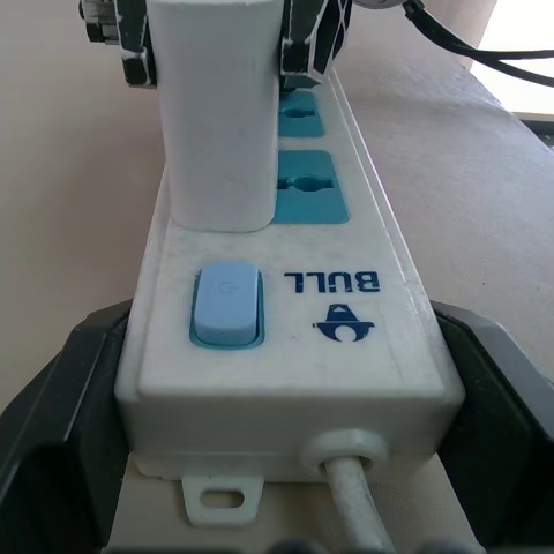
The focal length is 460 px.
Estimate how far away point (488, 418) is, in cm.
6.8
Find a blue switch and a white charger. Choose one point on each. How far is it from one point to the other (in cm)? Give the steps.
Blue switch: pixel (226, 306), depth ≈ 8.0 cm
White charger: pixel (212, 115), depth ≈ 8.4 cm
Gap in the image plane ≈ 3.5 cm
Depth gap = 8.4 − 8.0 = 0.4 cm
Total distance = √(gap in the image plane² + depth gap²) = √(3.5² + 0.4²) = 3.5 cm
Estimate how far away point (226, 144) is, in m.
0.088
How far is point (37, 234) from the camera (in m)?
0.138
